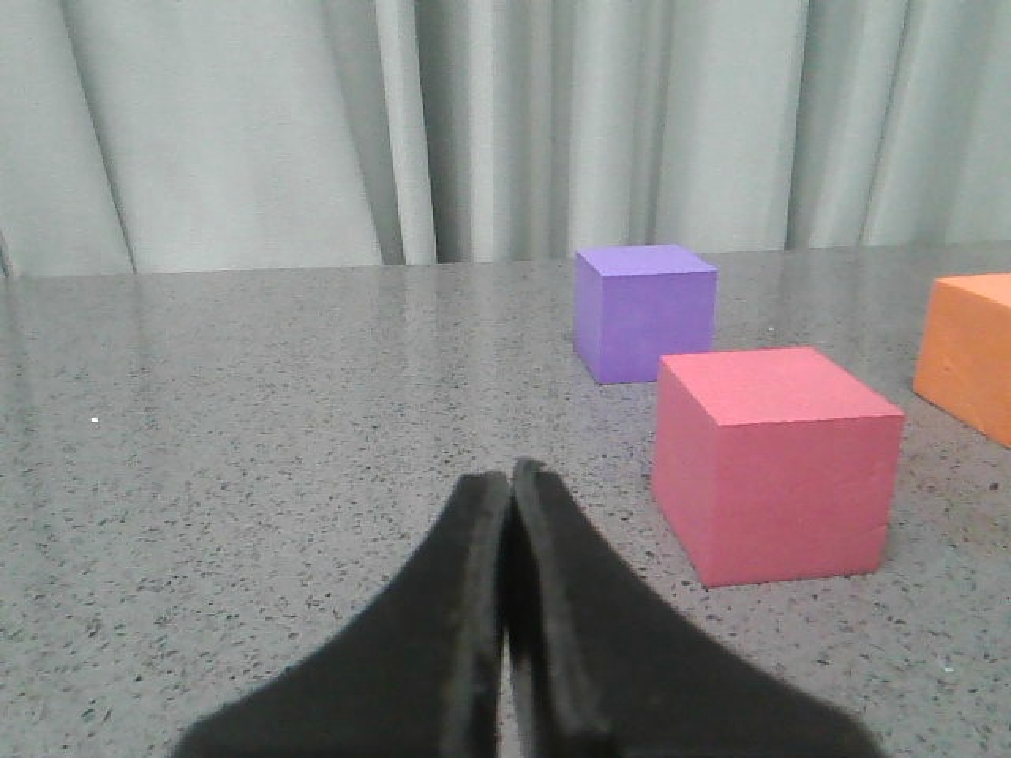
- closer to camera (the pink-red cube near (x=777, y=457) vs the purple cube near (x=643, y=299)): The pink-red cube.
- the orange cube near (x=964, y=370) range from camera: 35.8 cm.
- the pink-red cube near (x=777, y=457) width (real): 8.4 cm.
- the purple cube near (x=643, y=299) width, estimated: 7.6 cm.
